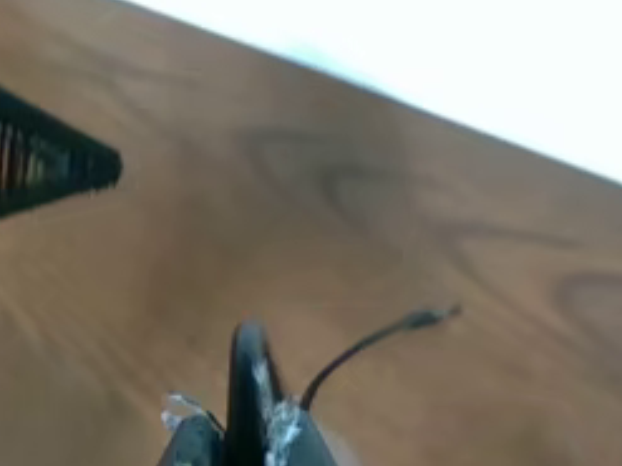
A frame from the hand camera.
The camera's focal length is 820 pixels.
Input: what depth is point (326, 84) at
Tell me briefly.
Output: 75.0 centimeters.
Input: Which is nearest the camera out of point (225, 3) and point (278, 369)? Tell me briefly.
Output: Closer: point (278, 369)
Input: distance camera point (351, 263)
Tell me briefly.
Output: Approximately 63.2 centimeters.
